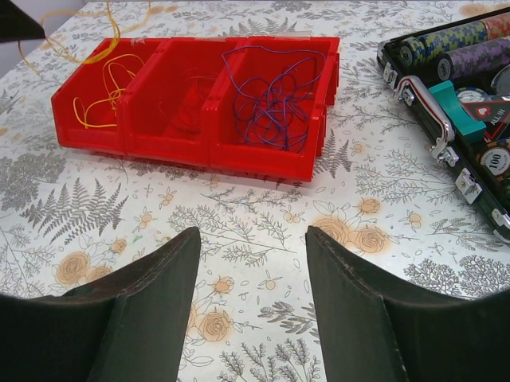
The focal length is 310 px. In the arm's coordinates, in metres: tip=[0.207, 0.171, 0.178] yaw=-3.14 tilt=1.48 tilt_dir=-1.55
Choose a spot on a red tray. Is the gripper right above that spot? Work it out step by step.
Red tray: pixel (170, 114)
Going straight down, the gripper lands at: (290, 318)
Error right in the picture ≈ -0.155 m
Error up in the picture ≈ 0.283 m
Picture right, in the arm's axes = (cos(yaw), sin(yaw)) = (cos(-3.14), sin(-3.14)) = (-1.000, -0.002)
Picture up, in the arm's axes = (-sin(yaw), cos(yaw)) = (0.002, -1.000)
Move = error right × picture right + error up × picture up = -0.155 × (-1.000, -0.002) + 0.283 × (0.002, -1.000) = (0.156, -0.283) m
Goal = tip + move = (0.207, 0.171) + (0.156, -0.283) = (0.363, -0.112) m
Length of the move = √(0.156² + (-0.283)²) = 0.323 m
Lined up (within 0.02 m)? 0.323 ≥ 0.02, so no
